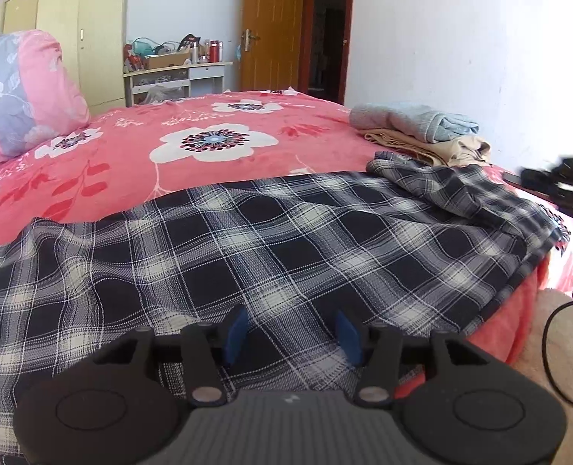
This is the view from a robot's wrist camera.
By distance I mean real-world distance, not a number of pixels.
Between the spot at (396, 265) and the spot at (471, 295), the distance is 6.2 cm.
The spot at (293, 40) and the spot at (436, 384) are 286.1 cm apart.
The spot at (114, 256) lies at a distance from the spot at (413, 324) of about 20.7 cm.
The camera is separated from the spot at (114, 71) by 153.9 cm.
